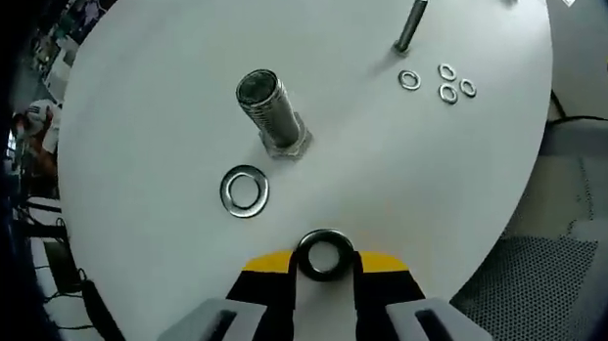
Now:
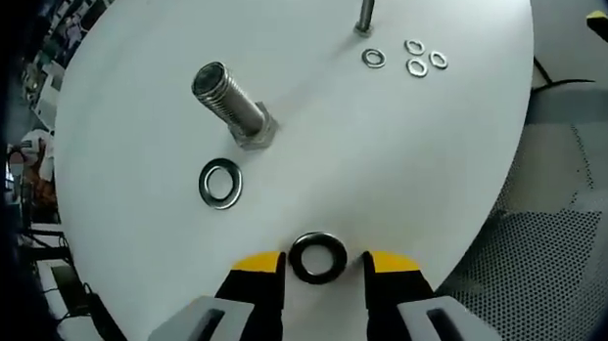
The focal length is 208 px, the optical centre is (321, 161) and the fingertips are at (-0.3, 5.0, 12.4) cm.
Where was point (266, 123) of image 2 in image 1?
[302, 135]
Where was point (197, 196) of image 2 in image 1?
[217, 201]
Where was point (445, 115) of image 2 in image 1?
[470, 143]
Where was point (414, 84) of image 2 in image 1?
[444, 109]
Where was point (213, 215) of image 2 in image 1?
[235, 222]
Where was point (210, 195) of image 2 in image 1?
[233, 203]
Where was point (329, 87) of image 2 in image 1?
[364, 105]
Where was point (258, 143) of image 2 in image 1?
[292, 155]
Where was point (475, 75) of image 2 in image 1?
[498, 105]
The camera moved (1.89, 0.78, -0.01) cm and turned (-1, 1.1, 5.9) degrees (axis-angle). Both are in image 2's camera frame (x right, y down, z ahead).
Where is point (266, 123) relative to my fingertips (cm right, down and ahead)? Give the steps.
Same point in image 1: (302, 135)
Lens distortion: small
With the camera's turn undone = (302, 135) rotated by (1, -1.1, -5.9) degrees = (295, 134)
Parallax in x = 295 − 266 = 29 px
Pixels from centre = 295 − 321 = -26 px
Depth = (focal length × move right − pixels from centre × move ahead) / parallax = (208 × 1.89 − (-26) × (-0.01)) / 29 = (393.12 − 0.26) / 29 = 392.86 / 29 = 13.5 cm
Right of the camera ≈ -3.7 cm
Down from the camera ≈ -2.6 cm
From the fingertips = (right, down, depth) − fingertips = (-3.7, -2.6, 13.5) − (-0.3, 5.0, 12.4) = (-3.4, -7.6, 1.1) cm
Between the fingers? no
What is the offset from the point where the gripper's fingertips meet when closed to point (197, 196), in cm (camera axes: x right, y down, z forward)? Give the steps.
Same point in image 1: (217, 201)
Lens distortion: too large to triangulate
Depth by eye ≈ 13.5 cm
Right of the camera ≈ -9.4 cm
Down from the camera ≈ 2.7 cm
From the fingertips = (right, down, depth) − fingertips = (-9.4, 2.7, 13.5) − (-0.3, 5.0, 12.4) = (-9.1, -2.3, 1.1) cm
Between the fingers? no
